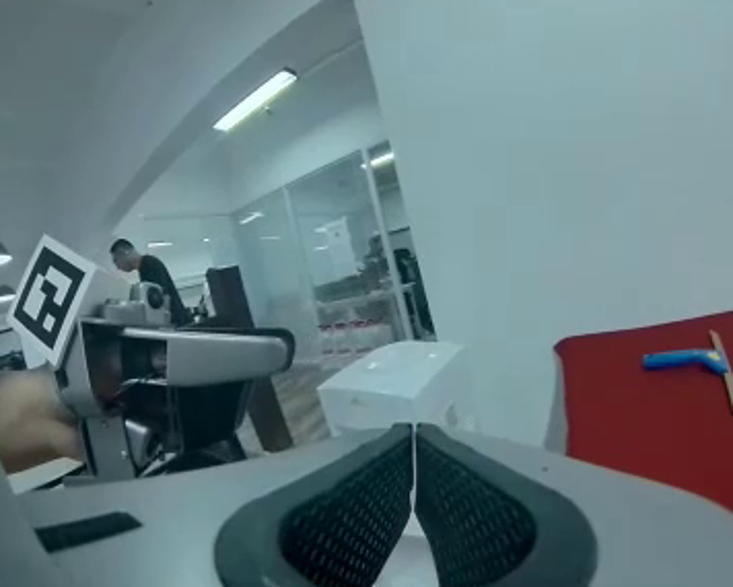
Operator: What is the distance between the camera and the spot at (637, 307)?
[a] 34cm
[b] 66cm
Robot: [b] 66cm
Operator: What is the distance between the camera and the spot at (429, 178)?
[a] 43cm
[b] 92cm
Robot: [b] 92cm
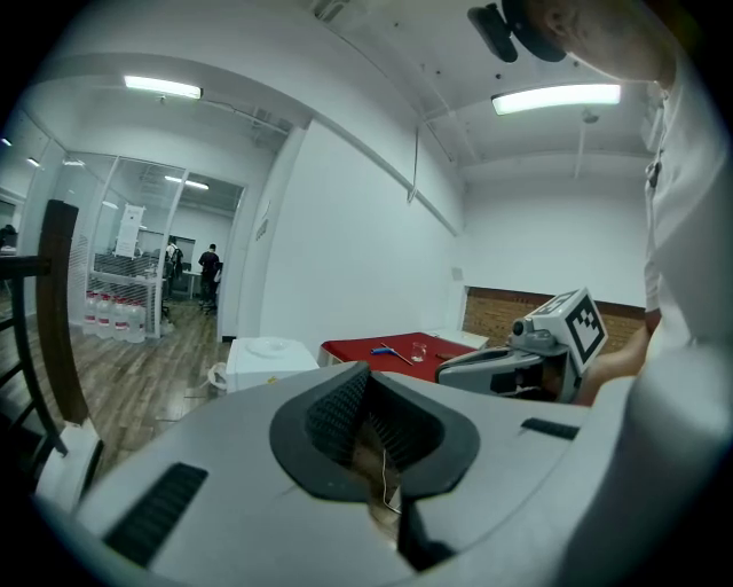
Operator: What is the distance between the camera and the spot at (273, 155)?
[a] 126cm
[b] 73cm
[c] 219cm
Robot: [c] 219cm
Operator: What is the distance between the camera and the spot at (432, 386)?
[a] 21cm
[b] 13cm
[c] 5cm
[d] 8cm
Robot: [d] 8cm
